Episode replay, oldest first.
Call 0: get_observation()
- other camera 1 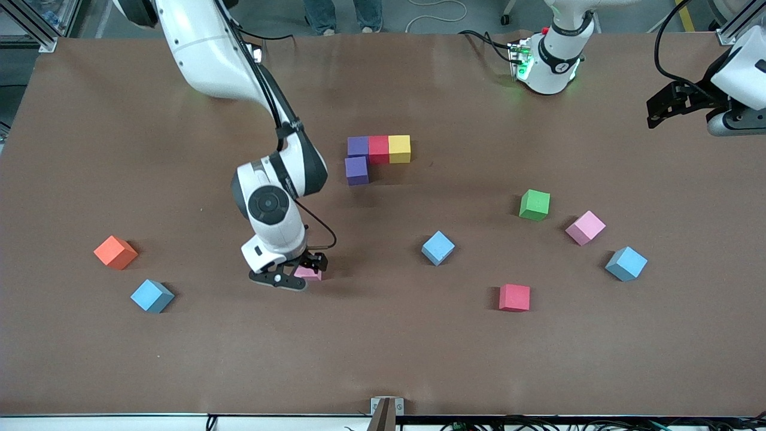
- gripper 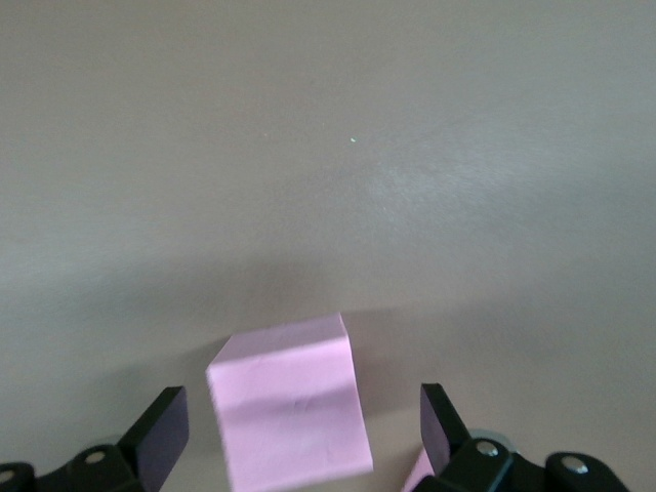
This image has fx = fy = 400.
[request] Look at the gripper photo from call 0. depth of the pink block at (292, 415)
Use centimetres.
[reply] 17.3
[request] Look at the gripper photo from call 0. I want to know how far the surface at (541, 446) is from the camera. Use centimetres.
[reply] 24.2
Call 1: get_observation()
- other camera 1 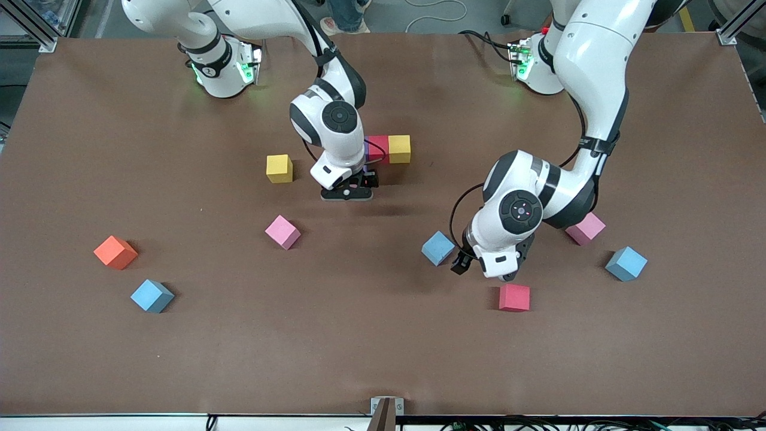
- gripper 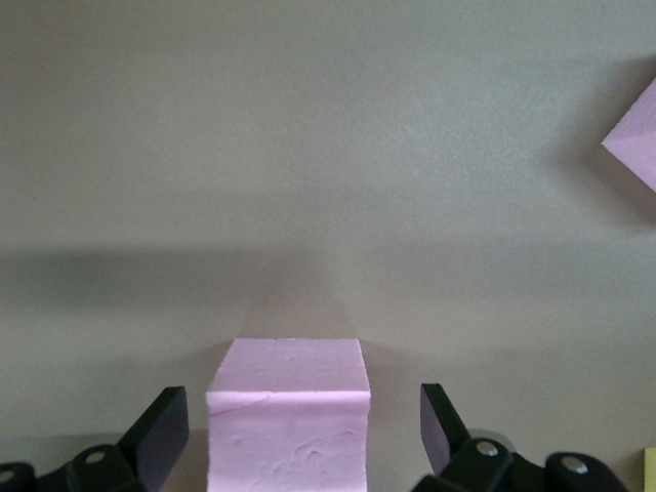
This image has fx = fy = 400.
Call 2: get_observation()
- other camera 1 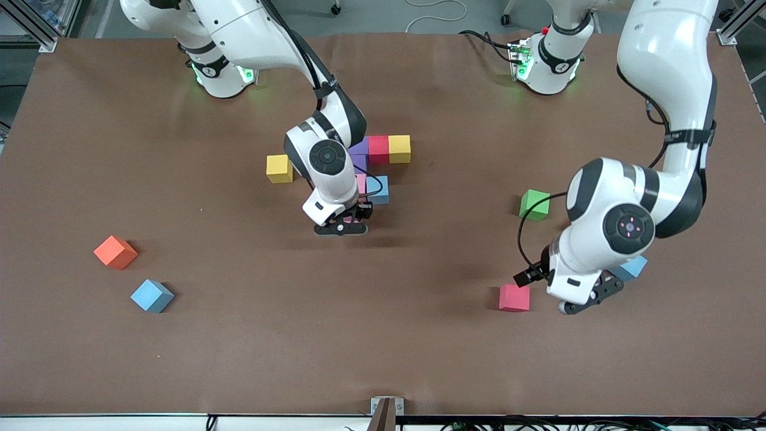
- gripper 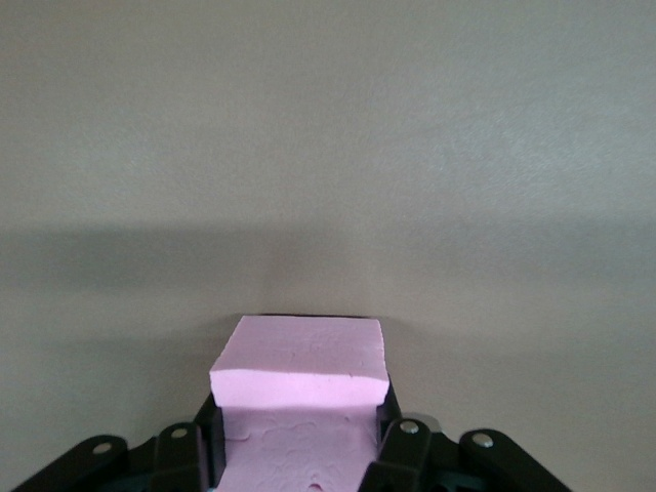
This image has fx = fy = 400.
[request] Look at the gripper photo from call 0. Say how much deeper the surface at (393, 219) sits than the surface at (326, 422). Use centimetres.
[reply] 6.1
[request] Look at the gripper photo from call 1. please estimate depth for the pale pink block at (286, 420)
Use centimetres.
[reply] 14.1
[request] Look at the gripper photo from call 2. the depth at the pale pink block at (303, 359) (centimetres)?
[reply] 13.3
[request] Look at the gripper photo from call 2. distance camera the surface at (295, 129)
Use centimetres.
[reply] 18.4
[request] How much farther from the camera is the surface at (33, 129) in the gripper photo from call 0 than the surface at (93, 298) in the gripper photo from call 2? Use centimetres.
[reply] 3.0
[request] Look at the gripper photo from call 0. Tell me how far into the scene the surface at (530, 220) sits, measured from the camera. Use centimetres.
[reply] 23.9
